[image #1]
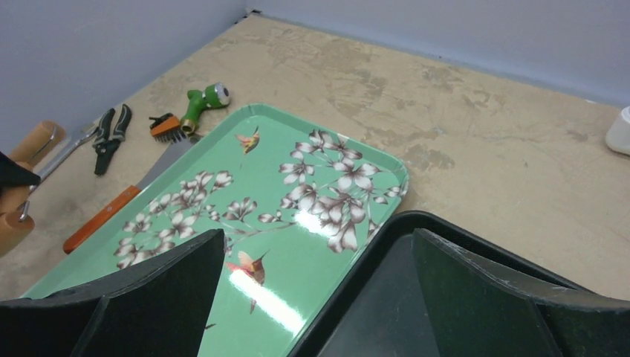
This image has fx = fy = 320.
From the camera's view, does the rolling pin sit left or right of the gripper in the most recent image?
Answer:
left
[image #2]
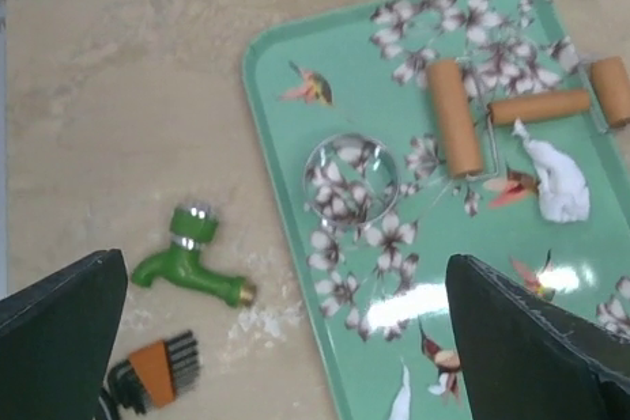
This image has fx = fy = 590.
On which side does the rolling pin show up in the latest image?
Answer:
right
